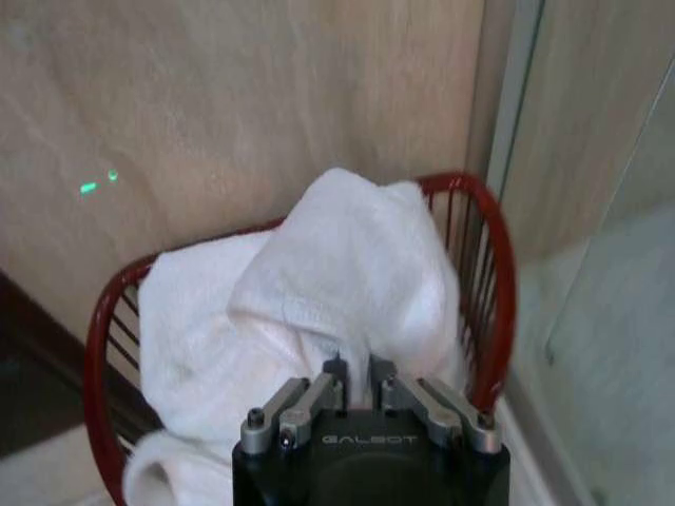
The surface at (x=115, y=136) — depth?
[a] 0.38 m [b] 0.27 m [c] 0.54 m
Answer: b
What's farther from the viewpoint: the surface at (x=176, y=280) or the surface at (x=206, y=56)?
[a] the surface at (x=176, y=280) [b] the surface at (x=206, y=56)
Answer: a
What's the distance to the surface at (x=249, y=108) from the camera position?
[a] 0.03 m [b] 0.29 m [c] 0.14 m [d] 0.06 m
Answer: b
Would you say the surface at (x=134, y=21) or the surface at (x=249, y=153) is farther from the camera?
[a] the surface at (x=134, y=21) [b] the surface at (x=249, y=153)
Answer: b
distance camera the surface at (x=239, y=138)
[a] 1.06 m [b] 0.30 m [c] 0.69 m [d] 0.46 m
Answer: b
